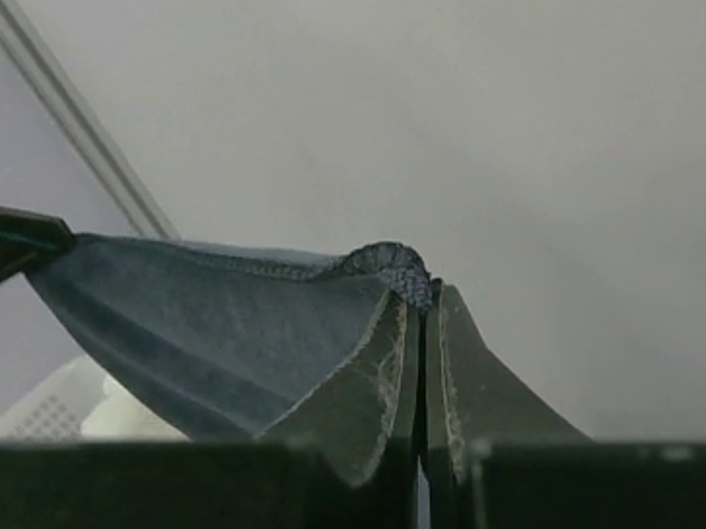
* **real distance the surface at (333, 55) to the surface at (195, 181):** 31.8 cm.
* **real distance the surface at (617, 82) to the surface at (631, 34):** 2.9 cm.
* **real distance the surface at (191, 45) to the surface at (397, 273):** 50.2 cm.
* **camera range gap the surface at (191, 45) over the surface at (333, 55):** 10.9 cm.
